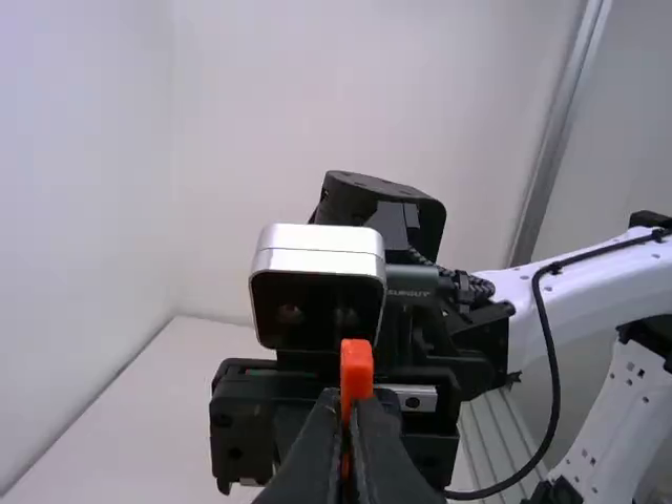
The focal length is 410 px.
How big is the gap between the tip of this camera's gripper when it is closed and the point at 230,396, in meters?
0.07

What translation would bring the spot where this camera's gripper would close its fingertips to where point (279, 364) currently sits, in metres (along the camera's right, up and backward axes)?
(-0.028, -0.011, -0.076)

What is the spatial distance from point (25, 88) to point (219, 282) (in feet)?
1.87

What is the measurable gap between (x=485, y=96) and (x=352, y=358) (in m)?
0.86

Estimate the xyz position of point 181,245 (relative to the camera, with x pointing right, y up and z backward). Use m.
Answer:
(-0.389, 0.026, -0.969)

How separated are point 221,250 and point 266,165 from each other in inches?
9.13

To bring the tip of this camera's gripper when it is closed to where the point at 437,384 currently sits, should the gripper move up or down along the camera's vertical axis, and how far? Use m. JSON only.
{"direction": "down", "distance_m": 0.020}

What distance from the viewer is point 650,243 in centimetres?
32.4

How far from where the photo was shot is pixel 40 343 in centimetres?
59.3

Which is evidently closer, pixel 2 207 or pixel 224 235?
pixel 2 207

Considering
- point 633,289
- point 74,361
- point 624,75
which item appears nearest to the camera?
point 633,289

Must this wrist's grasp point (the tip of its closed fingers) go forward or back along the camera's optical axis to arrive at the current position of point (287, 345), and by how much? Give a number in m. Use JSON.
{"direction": "forward", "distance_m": 0.049}

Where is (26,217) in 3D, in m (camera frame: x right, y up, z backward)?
(-0.423, 0.051, -0.539)

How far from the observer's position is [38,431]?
61.1cm

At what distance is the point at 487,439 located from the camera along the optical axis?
2.391 feet

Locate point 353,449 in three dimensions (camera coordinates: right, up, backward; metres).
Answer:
(0.001, -0.034, -0.071)

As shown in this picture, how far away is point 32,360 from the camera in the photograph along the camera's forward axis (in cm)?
58.1

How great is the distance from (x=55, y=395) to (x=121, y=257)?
254 millimetres

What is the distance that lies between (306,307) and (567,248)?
2.943 feet

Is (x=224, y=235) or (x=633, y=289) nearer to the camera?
(x=633, y=289)

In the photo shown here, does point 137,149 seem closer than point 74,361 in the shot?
No

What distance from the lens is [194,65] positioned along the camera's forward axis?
0.84m

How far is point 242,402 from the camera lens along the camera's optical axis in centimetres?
15.1

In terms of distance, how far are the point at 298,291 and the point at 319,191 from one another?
0.80 metres

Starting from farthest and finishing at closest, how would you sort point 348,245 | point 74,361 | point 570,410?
point 570,410, point 74,361, point 348,245

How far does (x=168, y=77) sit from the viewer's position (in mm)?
843

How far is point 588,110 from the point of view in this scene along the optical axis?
792mm
